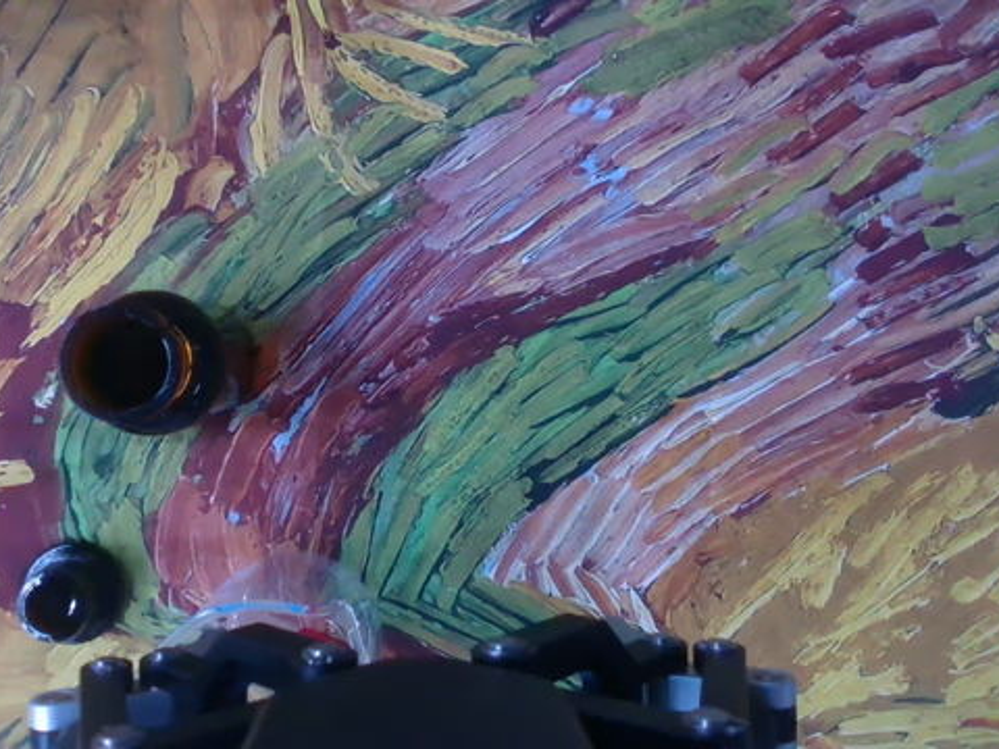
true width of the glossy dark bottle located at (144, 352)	57mm.
